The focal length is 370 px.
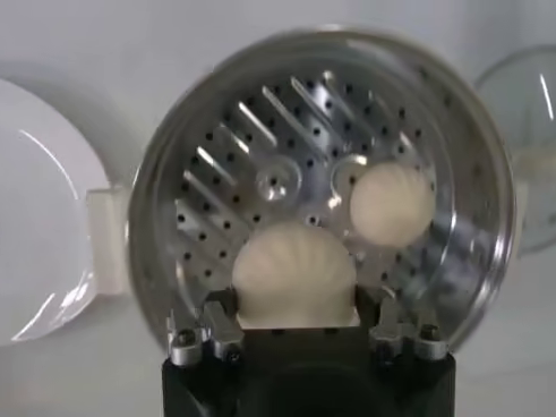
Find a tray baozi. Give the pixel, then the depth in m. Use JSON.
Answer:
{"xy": [393, 202], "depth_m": 0.308}

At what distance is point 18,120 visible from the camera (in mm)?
415

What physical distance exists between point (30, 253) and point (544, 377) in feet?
2.556

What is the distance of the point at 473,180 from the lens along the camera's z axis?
0.319 m

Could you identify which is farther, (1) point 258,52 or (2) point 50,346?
(2) point 50,346

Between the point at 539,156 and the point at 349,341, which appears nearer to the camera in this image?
the point at 349,341

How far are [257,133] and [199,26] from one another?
19.4 centimetres

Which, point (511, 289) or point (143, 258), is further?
point (511, 289)

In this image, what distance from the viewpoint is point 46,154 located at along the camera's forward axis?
43.1cm

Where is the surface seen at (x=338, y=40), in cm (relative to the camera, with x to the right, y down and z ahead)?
(4.1, -11.3, 25.1)

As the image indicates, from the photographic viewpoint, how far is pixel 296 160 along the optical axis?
334 mm

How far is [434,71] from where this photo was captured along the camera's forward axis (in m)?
0.263

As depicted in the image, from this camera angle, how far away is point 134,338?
50.9cm

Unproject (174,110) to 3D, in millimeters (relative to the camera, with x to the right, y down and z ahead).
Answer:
(-65, -62, 239)

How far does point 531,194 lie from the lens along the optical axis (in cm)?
53.9

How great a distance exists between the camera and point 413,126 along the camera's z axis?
33.8 cm

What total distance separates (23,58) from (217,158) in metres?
0.273

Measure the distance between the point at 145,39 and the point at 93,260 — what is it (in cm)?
27.2
